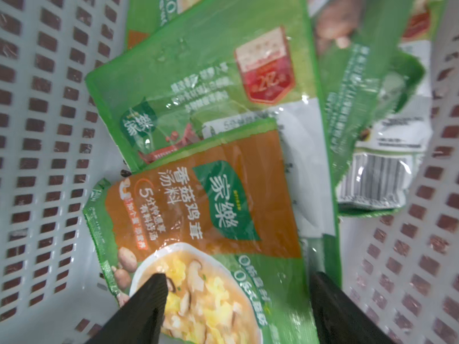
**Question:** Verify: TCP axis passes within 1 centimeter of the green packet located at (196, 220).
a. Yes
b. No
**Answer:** b. No

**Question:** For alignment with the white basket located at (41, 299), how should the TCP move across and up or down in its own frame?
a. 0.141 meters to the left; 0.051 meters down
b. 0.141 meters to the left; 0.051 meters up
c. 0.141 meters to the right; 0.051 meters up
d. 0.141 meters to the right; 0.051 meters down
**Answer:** a. 0.141 meters to the left; 0.051 meters down

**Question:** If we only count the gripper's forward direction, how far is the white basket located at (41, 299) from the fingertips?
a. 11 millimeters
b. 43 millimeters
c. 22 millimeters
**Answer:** c. 22 millimeters

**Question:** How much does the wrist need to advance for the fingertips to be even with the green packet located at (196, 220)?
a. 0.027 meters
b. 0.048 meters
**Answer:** a. 0.027 meters

